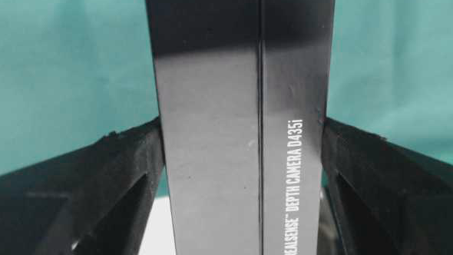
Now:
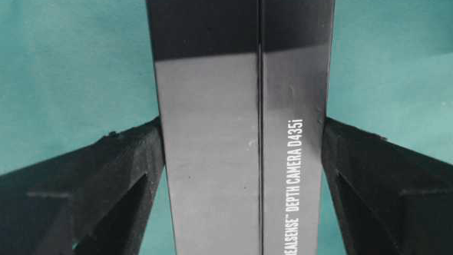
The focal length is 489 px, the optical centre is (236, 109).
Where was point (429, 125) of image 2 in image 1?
[354, 83]
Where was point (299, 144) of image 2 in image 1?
moved
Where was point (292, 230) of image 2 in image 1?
moved
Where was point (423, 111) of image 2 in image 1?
[348, 72]
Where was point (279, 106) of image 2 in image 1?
moved
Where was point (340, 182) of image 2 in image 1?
on the gripper
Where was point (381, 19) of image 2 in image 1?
hidden
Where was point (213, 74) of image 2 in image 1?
moved
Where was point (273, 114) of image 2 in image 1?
moved
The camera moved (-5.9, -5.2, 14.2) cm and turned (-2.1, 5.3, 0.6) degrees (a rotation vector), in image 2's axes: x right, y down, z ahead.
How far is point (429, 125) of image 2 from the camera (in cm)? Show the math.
In image 1: (354, 83)
Lens distortion: small
With the camera's turn undone = (354, 83) rotated by (2.1, -5.3, -0.6) degrees = (307, 65)
Shift in x = 307 - 429 = -122 px
Pixels from centre = 307 - 236 = 71 px
Depth = (focal length * move right - pixels from centre * move ahead) / shift = (489 * (-5.9) - 71 * 14.2) / (-122) = (-2885.1 - 1008.2) / (-122) = -3893.3 / (-122) = 31.9 cm
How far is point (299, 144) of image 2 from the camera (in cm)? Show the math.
In image 1: it moved, so can't triangulate
Estimated depth ≈ 15.2 cm
